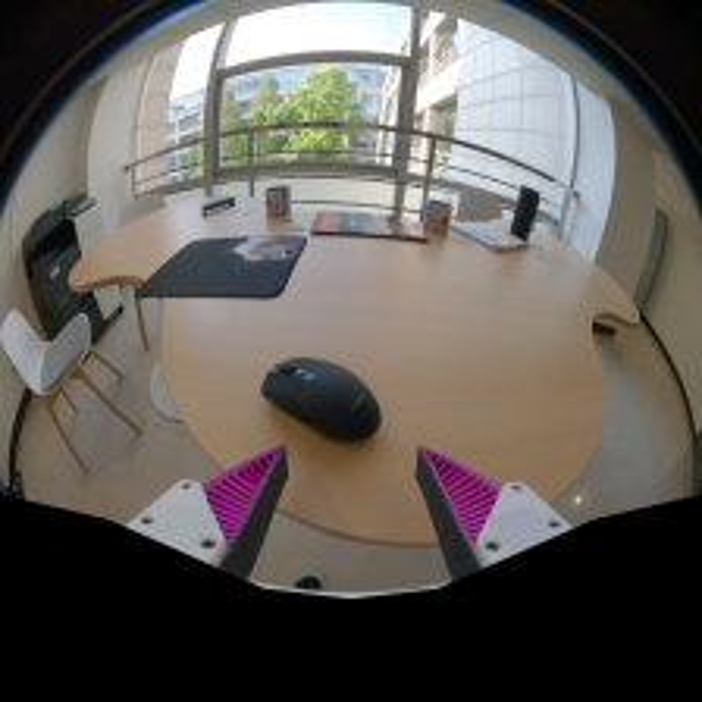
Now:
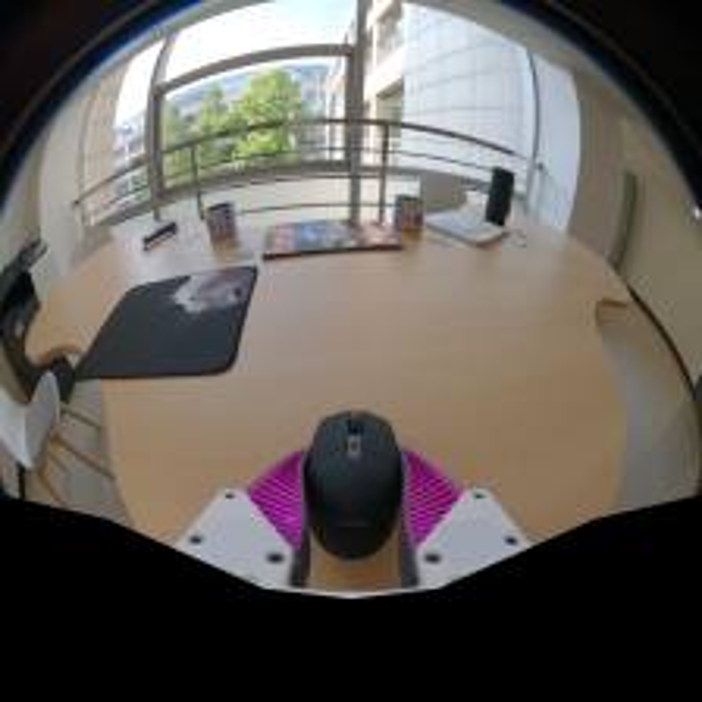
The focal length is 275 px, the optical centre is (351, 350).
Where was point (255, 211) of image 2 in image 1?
[304, 202]
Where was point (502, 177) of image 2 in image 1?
[528, 195]
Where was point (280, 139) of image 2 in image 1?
[333, 138]
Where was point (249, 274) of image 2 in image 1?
[299, 241]
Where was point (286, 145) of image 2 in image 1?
[339, 145]
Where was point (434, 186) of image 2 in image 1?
[471, 199]
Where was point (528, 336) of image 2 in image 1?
[519, 316]
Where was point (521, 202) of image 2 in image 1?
[556, 227]
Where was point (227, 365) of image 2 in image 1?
[276, 294]
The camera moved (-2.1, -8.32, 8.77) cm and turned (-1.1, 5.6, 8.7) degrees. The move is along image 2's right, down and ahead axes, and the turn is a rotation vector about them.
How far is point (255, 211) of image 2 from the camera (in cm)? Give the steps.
Match in image 1: (304, 202)
Lens distortion: too large to triangulate
Depth by eye ~ 168.3 cm
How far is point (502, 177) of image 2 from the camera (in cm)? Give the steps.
Match in image 1: (528, 195)
Lens distortion: too large to triangulate
Depth by eye ~ 64.7 cm
